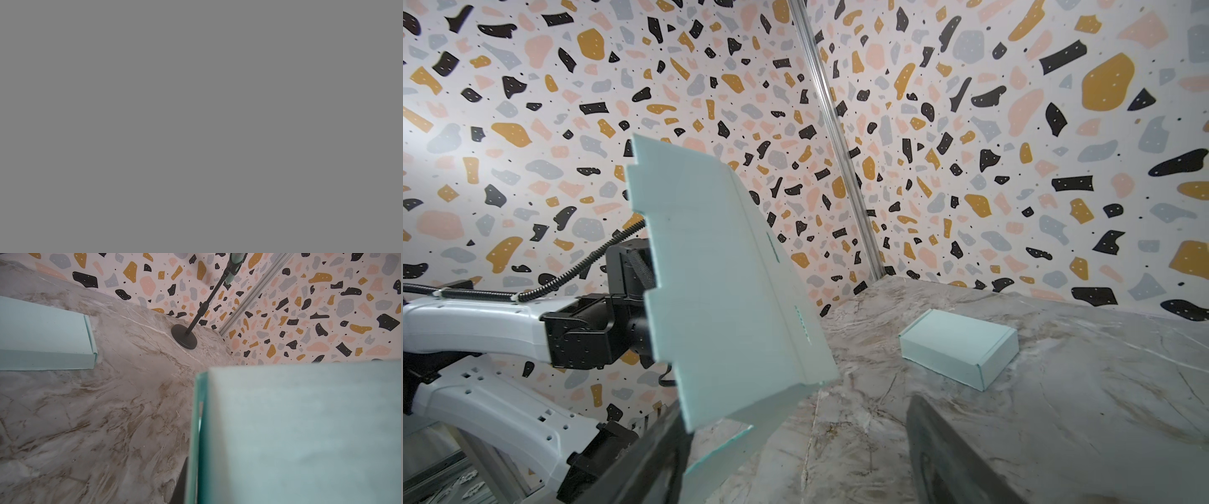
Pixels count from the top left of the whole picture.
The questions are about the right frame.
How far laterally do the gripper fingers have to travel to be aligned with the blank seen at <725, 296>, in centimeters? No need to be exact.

2 cm left

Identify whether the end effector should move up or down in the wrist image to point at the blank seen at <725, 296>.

up

